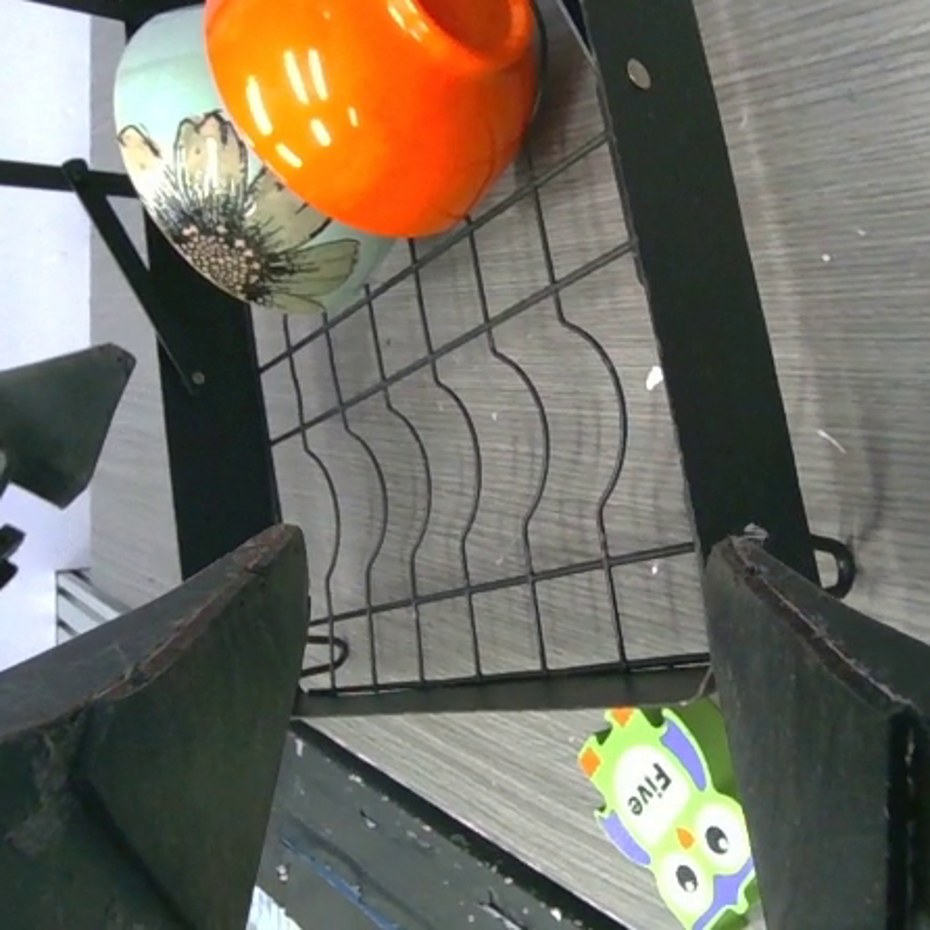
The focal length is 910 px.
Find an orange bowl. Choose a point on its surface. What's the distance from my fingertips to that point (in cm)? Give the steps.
Where the fingertips would meet: pixel (504, 551), depth ≈ 14.9 cm
Orange bowl: pixel (370, 21), depth ≈ 25.1 cm
Forward = object depth − fingertip depth = 25.1 − 14.9 = 10.2 cm
Right of the fingertips ≈ -4.0 cm
Down from the fingertips ≈ -13.5 cm
Total distance = √(forward² + right² + down²) = √(10.2² + (-4.0)² + (-13.5)²) = 17.4 cm
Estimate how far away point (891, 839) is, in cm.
7.5
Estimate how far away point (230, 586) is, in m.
0.112
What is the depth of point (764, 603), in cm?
11.3
